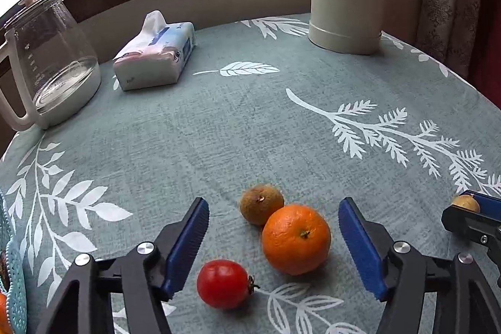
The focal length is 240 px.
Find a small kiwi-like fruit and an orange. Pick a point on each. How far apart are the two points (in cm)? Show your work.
Small kiwi-like fruit: at (260, 201), depth ≈ 14.0 cm
Orange: at (296, 237), depth ≈ 11.2 cm
Difference across the image ≈ 2.3 cm
Depth difference = 14.0 - 11.2 = 2.8 cm
Total distance = √(difference across the image² + depth difference²) = √(2.3² + 2.8²) = 3.6 cm
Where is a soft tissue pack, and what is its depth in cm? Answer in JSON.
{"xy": [154, 58], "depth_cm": 25.4}
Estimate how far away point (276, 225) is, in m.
0.118
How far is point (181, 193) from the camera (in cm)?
16.6
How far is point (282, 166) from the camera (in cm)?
18.1
